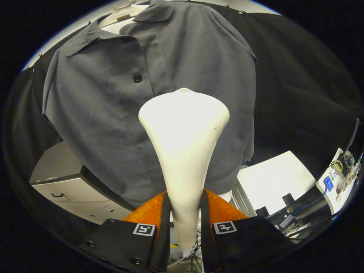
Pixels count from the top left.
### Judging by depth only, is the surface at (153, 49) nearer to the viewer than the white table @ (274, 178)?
yes

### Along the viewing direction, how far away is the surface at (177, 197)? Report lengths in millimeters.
115

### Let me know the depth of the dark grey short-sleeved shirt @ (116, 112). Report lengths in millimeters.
204

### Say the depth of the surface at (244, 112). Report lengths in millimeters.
249

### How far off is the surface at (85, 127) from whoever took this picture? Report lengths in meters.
0.199

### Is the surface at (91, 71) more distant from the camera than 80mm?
yes

